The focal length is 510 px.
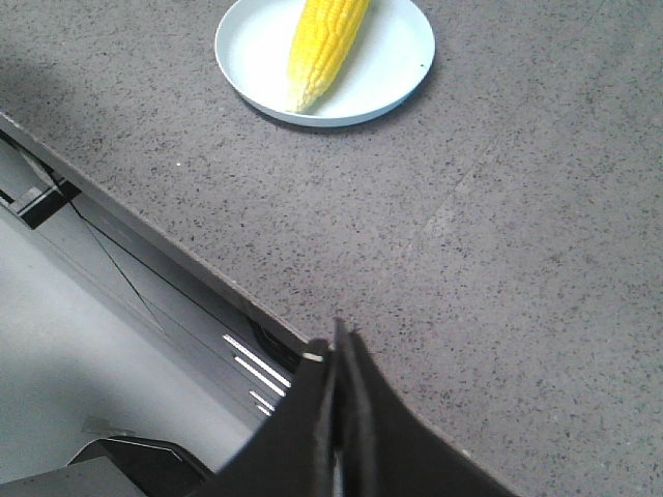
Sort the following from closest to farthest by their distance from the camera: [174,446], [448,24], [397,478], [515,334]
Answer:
1. [397,478]
2. [515,334]
3. [448,24]
4. [174,446]

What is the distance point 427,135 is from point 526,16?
0.185 meters

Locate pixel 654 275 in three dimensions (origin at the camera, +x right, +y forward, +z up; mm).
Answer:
(215, 340, -26)

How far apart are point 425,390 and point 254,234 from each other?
0.498 feet

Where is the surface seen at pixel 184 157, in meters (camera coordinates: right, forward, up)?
(-0.109, 0.389, 0.060)

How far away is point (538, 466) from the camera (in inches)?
10.98

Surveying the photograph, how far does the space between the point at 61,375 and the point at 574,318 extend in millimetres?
1150

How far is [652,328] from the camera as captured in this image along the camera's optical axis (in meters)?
0.321

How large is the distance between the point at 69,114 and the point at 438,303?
0.321m

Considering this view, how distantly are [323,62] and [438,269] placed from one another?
7.17 inches

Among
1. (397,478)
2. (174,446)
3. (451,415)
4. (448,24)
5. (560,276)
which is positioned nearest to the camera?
(397,478)

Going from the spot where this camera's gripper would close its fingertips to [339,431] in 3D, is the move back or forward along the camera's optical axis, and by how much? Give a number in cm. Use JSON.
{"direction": "back", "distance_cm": 2.1}

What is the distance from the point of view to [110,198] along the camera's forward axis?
0.371m

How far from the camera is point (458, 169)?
1.265 feet

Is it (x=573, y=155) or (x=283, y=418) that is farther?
(x=573, y=155)

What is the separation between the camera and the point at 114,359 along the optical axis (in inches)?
46.24

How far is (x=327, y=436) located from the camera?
0.250ft

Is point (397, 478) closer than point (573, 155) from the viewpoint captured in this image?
Yes

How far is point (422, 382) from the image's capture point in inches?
11.86

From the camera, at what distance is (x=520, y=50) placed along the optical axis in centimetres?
45.8

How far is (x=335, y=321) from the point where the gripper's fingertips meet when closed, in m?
0.205

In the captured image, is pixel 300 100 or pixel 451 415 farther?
pixel 300 100

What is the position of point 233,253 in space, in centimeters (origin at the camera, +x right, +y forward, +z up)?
(-6.4, 34.6, -1.1)

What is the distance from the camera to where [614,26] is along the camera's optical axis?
18.79 inches

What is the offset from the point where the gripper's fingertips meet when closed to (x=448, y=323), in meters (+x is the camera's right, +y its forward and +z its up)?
(0.072, 0.204, -0.023)

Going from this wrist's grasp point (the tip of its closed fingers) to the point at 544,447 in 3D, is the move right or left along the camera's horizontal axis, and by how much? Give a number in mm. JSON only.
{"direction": "right", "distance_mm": 116}

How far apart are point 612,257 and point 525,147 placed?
4.12 inches
